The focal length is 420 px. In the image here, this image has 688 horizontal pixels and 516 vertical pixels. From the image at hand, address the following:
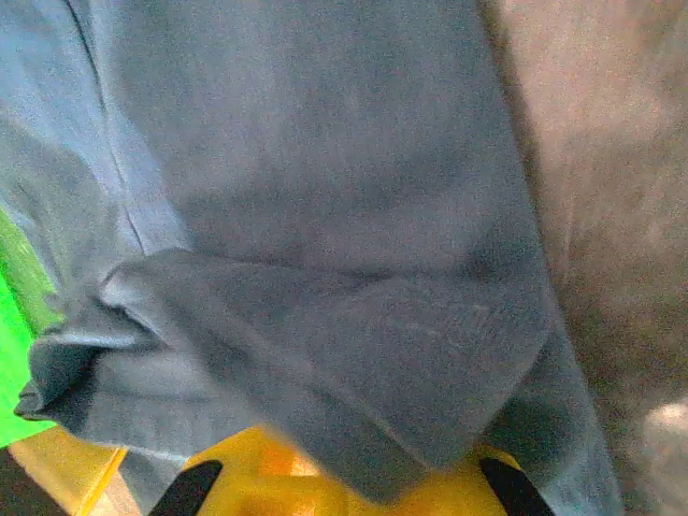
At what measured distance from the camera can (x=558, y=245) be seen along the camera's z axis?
0.063 meters

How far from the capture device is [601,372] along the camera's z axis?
0.067 metres

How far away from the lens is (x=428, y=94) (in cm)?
6.4

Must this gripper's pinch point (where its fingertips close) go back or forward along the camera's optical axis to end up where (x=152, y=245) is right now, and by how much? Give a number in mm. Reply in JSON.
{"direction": "forward", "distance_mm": 33}

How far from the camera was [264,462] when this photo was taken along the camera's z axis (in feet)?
0.228

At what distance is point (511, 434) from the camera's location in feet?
0.258

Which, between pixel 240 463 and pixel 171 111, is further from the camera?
pixel 171 111

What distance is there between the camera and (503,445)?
0.264 ft

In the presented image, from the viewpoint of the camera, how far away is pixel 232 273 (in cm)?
10.1

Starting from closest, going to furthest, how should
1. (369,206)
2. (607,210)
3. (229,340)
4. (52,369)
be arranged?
(607,210)
(369,206)
(229,340)
(52,369)

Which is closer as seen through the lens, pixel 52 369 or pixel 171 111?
pixel 171 111

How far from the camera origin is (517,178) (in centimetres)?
6.2

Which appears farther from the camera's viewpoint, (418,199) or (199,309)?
(199,309)

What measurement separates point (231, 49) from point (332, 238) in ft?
0.138

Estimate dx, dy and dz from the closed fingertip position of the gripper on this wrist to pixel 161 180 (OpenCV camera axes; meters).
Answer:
(-0.050, -0.055, 0.017)

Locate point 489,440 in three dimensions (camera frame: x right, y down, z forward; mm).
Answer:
(28, 36, 82)

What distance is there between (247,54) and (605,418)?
3.60 inches

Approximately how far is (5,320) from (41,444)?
221 millimetres

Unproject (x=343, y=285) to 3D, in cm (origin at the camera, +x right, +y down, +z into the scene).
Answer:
(-0.1, 0.6, 8.6)

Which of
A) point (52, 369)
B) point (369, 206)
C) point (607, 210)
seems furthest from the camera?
point (52, 369)

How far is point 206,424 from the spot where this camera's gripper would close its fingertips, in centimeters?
6.8

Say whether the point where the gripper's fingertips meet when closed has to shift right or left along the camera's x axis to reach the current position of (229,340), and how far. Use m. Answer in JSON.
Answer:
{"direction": "left", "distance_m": 0.028}

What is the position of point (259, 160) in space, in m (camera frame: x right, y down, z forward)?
(-0.019, -0.020, 0.088)

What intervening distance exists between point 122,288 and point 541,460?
120mm

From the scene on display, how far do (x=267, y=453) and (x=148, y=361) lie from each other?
0.324ft

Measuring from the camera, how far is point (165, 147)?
4.14 inches
